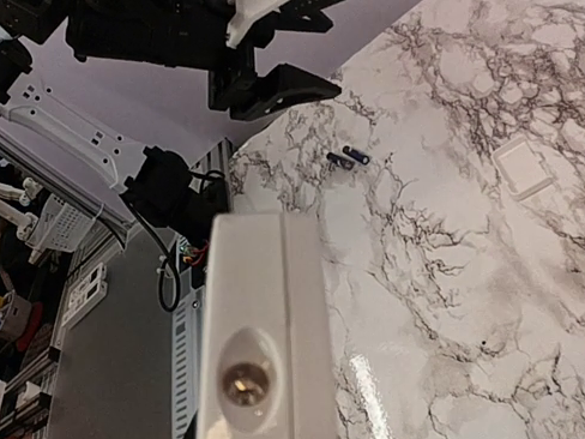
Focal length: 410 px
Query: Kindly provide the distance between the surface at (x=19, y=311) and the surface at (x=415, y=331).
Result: Around 239 centimeters, point to point.
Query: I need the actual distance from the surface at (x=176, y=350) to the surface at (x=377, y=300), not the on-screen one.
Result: Somewhere around 27 centimeters.
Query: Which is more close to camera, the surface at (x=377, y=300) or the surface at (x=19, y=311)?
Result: Going with the surface at (x=377, y=300).
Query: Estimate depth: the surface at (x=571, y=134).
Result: I'd say 30 centimeters.
